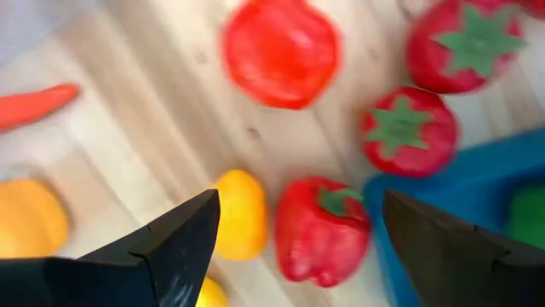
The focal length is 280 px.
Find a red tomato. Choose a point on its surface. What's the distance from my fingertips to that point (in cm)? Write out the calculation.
Where the fingertips would meet: pixel (303, 202), depth ≈ 10.9 cm
Red tomato: pixel (281, 51), depth ≈ 17.2 cm
Forward = object depth - fingertip depth = 17.2 - 10.9 = 6.3 cm
Right of the fingertips ≈ -0.7 cm
Down from the fingertips ≈ -8.2 cm
Straight-line distance = √(forward² + right² + down²) = √(6.3² + (-0.7)² + (-8.2)²) = 10.4 cm
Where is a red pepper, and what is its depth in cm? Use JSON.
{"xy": [322, 230], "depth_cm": 20.0}
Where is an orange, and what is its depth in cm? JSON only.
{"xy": [240, 212], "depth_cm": 21.5}
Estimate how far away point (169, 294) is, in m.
0.068
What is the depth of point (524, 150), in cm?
21.4
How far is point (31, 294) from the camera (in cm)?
3.7
